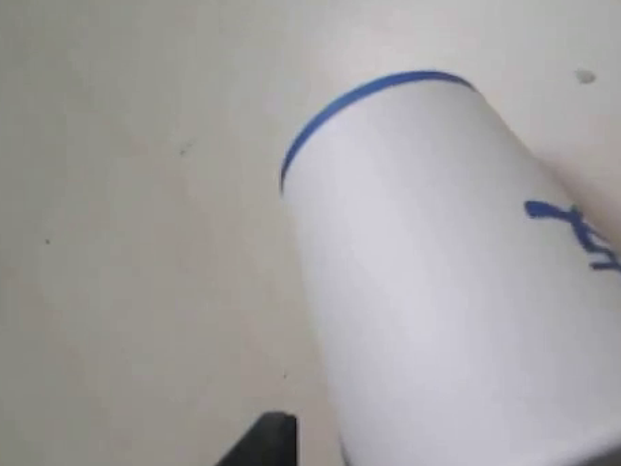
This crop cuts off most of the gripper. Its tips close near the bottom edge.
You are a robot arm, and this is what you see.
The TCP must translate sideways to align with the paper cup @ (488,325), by 1.4 centimeters to the right.
